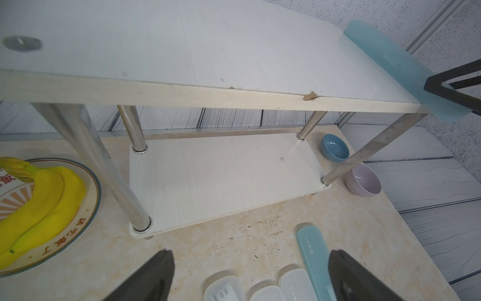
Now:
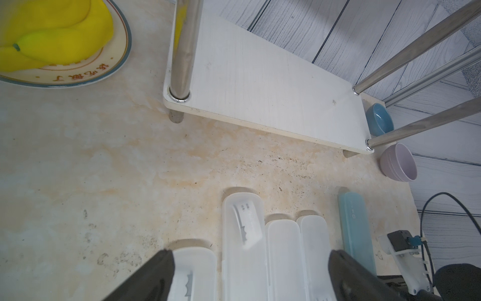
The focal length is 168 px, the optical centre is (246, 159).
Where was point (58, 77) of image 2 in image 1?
[46, 248]
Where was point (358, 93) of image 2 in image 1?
[303, 139]
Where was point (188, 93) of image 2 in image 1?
[149, 222]
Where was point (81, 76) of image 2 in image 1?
[64, 238]
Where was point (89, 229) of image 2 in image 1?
out of view
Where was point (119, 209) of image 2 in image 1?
out of view
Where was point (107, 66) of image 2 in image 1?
[84, 220]
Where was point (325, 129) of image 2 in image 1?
[278, 188]
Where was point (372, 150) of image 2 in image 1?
[328, 185]
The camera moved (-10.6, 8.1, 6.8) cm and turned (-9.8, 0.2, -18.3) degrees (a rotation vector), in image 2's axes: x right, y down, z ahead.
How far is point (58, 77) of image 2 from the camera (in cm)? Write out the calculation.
Match in image 1: (46, 248)
Lens distortion: small, but non-square pixels can throw off triangulation
Depth by eye ≈ 22.4 cm
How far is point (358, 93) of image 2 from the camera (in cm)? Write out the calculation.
Match in image 1: (303, 139)
Lens distortion: small
Corrected for the turn = (303, 139) rotated by (9.8, -0.2, 18.3) degrees = (312, 129)
Parallax in x = 312 - 358 = -46 px
Pixels from centre = 312 - 246 = 66 px
Depth = (focal length × move right - pixels from centre × move ahead) / parallax = (168 × (-10.6) - 66 × 6.8) / (-46) = (-1780.8 - 448.8) / (-46) = -2229.6 / (-46) = 48.5 cm
